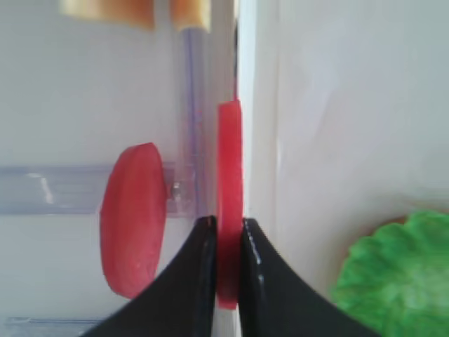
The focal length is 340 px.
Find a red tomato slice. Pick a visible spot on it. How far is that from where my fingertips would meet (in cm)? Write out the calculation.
Where the fingertips would meet: pixel (228, 232), depth ≈ 12.1 cm
Red tomato slice: pixel (229, 112), depth ≈ 10.1 cm
Ahead = object depth - fingertip depth = 10.1 - 12.1 = -2.0 cm
Right of the fingertips ≈ 0.0 cm
Down from the fingertips ≈ -4.0 cm
Distance = √(ahead² + right² + down²) = √((-2.0)² + 0.0² + (-4.0)²) = 4.5 cm
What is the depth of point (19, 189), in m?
0.24
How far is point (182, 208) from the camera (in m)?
0.23
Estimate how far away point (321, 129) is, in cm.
21.0
